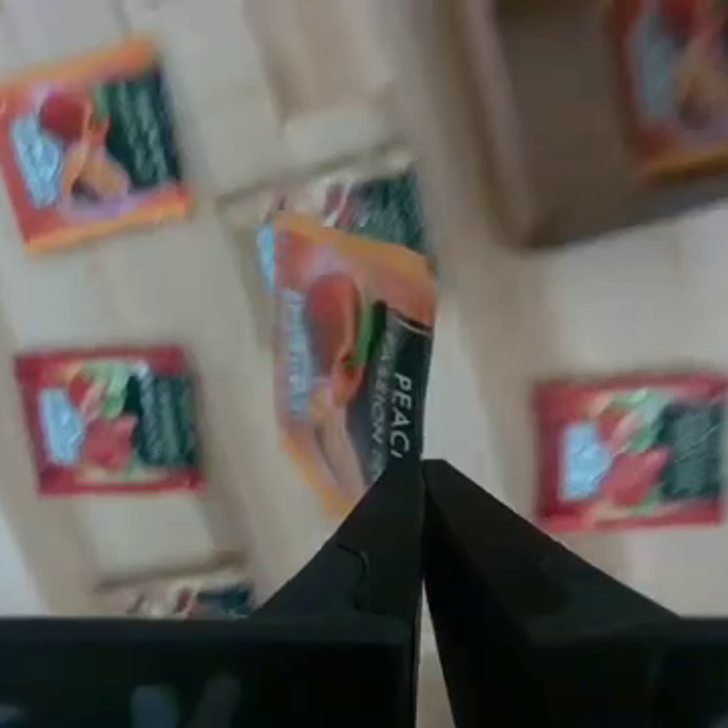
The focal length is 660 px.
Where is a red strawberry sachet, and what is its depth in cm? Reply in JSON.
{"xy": [629, 427], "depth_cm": 25.8}
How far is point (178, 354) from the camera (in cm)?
27.4
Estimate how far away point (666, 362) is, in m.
0.257
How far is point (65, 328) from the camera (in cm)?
27.5
